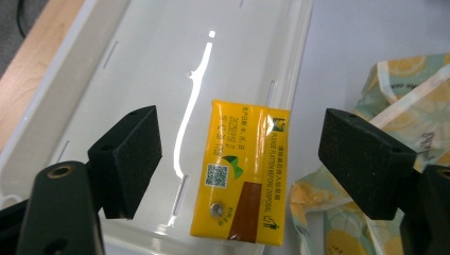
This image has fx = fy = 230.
**Question:** Splitting the image down the middle, would the right piece hold more or less of the lemon-print fabric bag @ (403, 80) than the left piece?
**Answer:** more

**Question:** Would you be wrong to say the lemon-print fabric bag @ (403, 80) is in neither the centre nor the right of the picture?
**Answer:** yes

